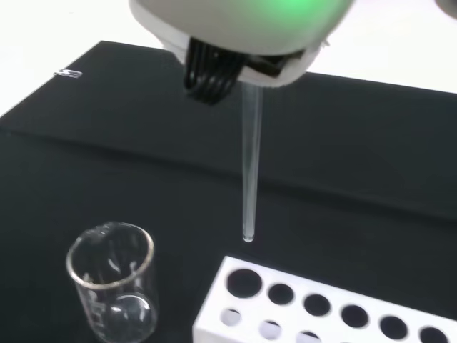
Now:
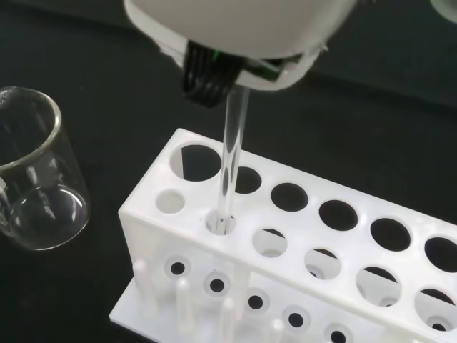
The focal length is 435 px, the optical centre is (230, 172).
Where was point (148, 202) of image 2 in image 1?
[215, 319]
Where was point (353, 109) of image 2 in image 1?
[351, 223]
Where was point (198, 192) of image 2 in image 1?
[250, 307]
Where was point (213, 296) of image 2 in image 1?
out of view
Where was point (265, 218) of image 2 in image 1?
[302, 324]
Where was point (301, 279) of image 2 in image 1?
out of view
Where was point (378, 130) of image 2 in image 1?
[373, 239]
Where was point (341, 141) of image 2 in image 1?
[346, 250]
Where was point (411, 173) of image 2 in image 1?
[405, 274]
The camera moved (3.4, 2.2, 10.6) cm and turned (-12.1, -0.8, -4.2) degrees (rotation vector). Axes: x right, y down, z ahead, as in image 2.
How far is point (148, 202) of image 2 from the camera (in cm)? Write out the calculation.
Match in image 1: (215, 319)
Lens distortion: small
With the camera's turn undone = (215, 319) rotated by (12.1, 0.8, 4.2) degrees = (215, 221)
Disparity in x = 215 - 148 = 67 px
Pixels from centre = 215 - 230 = -15 px
Depth = (focal length · move right - pixels from centre · move ahead) / disparity = (435 · 3.4 - (-15) · 10.6) / 67 = (1479 - (-159)) / 67 = 1638 / 67 = 24.4 cm
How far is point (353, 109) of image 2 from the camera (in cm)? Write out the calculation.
Match in image 1: (351, 223)
Lens distortion: small
With the camera's turn undone = (351, 223) rotated by (12.1, 0.8, 4.2) degrees = (356, 140)
Disparity in y = 140 - 109 = 31 px
Pixels from centre = 140 - 172 = -32 px
Depth = (focal length · move down - pixels from centre · move ahead) / disparity = (435 · 2.2 - (-32) · 10.6) / 31 = (957 - (-339.2)) / 31 = 1296.2 / 31 = 41.8 cm
